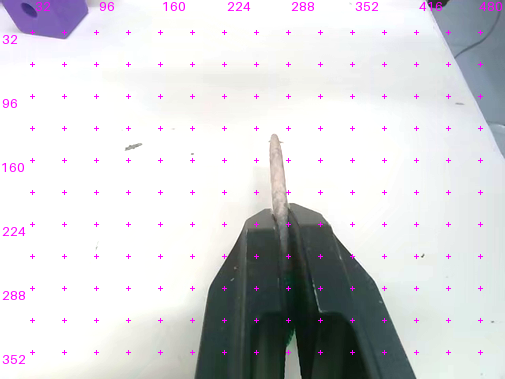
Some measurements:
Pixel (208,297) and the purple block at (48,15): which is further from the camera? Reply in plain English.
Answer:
Between pixel (208,297) and the purple block at (48,15), the more distant from the lens is the purple block at (48,15).
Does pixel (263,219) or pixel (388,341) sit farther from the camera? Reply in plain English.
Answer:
Of the two, pixel (263,219) and pixel (388,341), the farther is pixel (263,219).
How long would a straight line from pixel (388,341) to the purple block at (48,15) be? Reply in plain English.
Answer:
In the real scene, pixel (388,341) and the purple block at (48,15) are separated by 209 millimetres, point to point.
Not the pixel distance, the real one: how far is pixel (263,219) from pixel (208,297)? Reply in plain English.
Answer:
distance from pixel (263,219) to pixel (208,297) is roughly 29 millimetres
